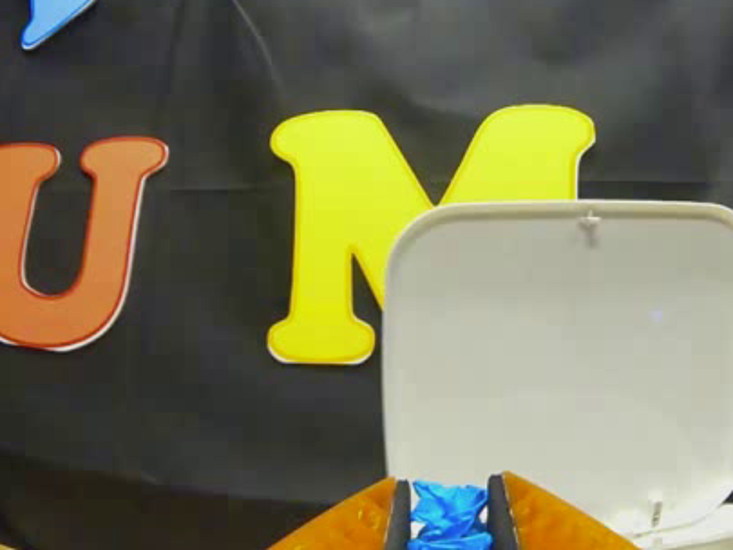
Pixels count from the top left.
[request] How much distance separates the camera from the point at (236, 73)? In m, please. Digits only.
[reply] 0.600
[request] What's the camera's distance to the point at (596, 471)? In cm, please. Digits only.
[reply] 22.2
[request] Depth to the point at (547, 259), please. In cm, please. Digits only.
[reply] 21.5
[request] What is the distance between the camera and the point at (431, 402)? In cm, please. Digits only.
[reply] 22.7
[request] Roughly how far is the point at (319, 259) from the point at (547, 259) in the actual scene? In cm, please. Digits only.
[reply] 35.6
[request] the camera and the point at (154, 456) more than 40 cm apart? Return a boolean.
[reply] True
